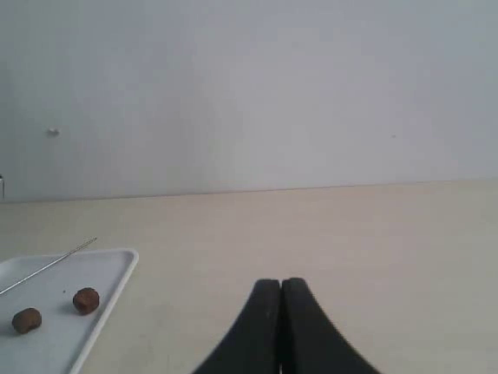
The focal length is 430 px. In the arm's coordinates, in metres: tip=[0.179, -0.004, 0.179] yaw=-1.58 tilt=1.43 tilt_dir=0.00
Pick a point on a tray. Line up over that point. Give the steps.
Tray: pixel (41, 360)
Going straight down, the gripper lands: below the picture
Error right in the picture: about -0.236 m
Error up in the picture: about 0.185 m
Picture right, in the arm's axes = (cos(yaw), sin(yaw)) = (cos(-1.58), sin(-1.58)) = (-0.009, -1.000)
Picture up, in the arm's axes = (-sin(yaw), cos(yaw)) = (1.000, -0.009)
Move = error right * picture right + error up * picture up = -0.236 * (-0.009, -1.000) + 0.185 * (1.000, -0.009) = (0.187, 0.234) m
Target = tip + move = (0.179, -0.004) + (0.187, 0.234) = (0.366, 0.230) m
Distance to move = sqrt(0.187^2 + 0.234^2) = 0.300 m
Lined up to begin with (within 0.02 m)? 0.300 >= 0.02, so no
